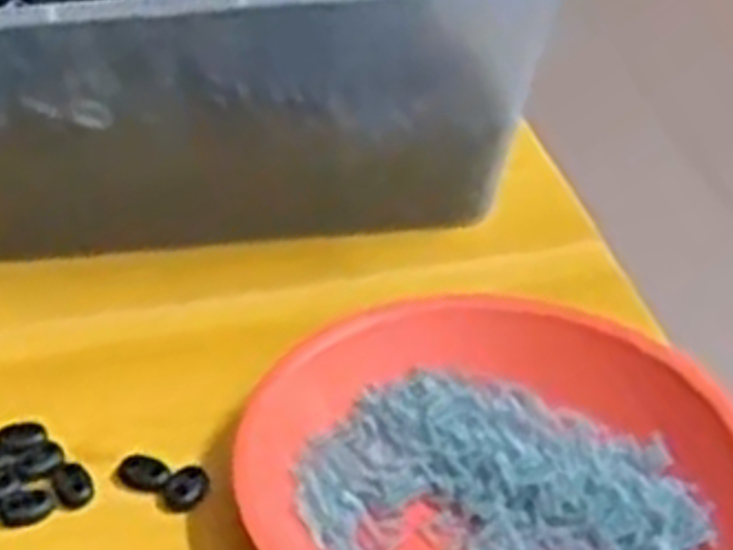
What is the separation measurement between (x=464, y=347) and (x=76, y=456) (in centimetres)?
16.7

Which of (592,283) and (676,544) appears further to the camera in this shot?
(592,283)

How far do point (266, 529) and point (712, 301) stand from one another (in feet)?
3.396

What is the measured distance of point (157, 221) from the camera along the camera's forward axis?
75.6 centimetres

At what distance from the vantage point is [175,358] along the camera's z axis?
2.175ft

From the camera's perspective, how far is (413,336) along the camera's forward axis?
0.647 meters

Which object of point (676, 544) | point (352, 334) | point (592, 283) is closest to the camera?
point (676, 544)

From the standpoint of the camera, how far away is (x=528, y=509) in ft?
1.935

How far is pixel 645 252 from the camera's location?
1.567 m

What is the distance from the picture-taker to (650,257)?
1565 mm

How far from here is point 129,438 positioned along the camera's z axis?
2.053 ft

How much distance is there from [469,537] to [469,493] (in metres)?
0.019

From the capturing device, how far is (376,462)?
0.610 meters

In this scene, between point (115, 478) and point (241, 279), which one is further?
point (241, 279)

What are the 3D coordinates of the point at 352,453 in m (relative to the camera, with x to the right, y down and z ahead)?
(-0.006, 0.071, 0.614)

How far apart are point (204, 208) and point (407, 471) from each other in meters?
0.200

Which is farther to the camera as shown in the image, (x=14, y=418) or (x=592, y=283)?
(x=592, y=283)

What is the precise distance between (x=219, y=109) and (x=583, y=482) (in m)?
0.220

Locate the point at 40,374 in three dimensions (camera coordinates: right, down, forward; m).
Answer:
(-0.141, 0.043, 0.654)

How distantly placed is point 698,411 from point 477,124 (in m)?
0.171

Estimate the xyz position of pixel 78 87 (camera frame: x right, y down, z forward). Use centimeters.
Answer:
(-12.7, -8.3, 67.2)

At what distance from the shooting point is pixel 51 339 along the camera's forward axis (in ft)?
2.214

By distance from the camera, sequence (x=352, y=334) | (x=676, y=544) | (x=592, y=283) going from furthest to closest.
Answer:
(x=592, y=283) > (x=352, y=334) > (x=676, y=544)
